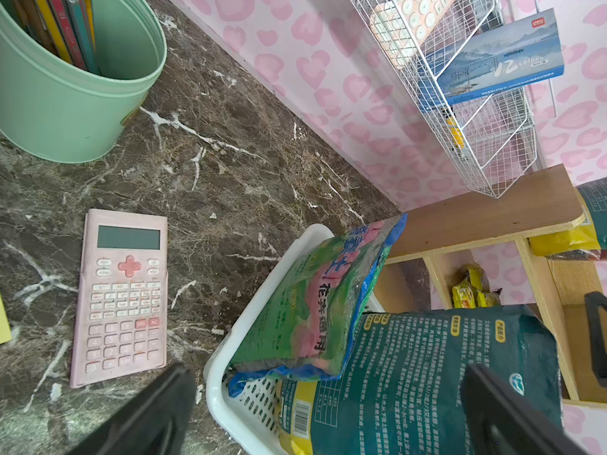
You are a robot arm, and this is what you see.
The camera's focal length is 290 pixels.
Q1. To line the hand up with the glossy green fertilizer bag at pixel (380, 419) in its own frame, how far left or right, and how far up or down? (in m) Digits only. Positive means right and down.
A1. 0.052, 0.202

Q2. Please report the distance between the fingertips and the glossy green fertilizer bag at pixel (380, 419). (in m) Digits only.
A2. 0.231

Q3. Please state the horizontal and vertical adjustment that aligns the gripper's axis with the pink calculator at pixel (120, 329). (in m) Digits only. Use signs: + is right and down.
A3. -0.212, 0.141

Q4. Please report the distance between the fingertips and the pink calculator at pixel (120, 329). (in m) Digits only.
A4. 0.296

